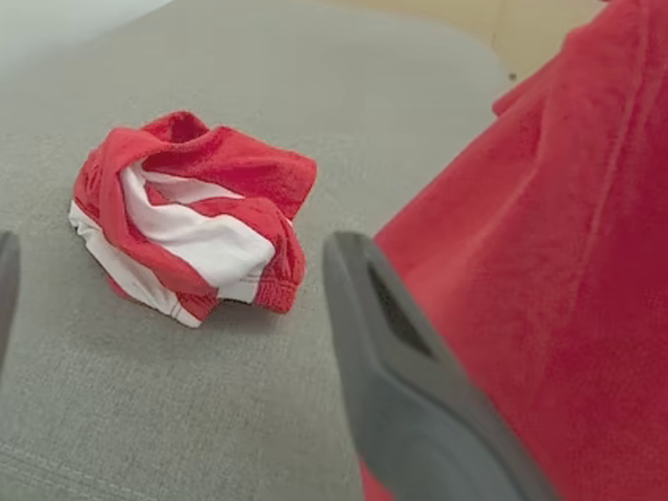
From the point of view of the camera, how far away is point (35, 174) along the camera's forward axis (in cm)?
52.3

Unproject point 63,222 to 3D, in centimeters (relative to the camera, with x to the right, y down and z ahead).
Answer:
(-17.5, -1.8, 47.8)

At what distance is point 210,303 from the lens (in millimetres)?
409

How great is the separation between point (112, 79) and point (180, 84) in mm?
69

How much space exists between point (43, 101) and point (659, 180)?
577 millimetres

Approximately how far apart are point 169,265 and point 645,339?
232 mm

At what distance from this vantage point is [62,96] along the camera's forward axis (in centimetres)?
66.4

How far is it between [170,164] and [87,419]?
0.15 metres

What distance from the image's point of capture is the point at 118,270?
0.43m

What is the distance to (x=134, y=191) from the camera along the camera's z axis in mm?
381

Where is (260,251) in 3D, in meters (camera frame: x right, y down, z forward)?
(-0.038, 0.000, 0.400)

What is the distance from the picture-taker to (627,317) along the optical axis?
0.20 meters

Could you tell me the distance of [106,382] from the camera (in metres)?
0.39

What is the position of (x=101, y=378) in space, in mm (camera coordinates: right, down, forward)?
(-121, 68, 390)

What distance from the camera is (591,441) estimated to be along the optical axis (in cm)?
20.4

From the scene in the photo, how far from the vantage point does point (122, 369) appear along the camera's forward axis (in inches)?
15.65
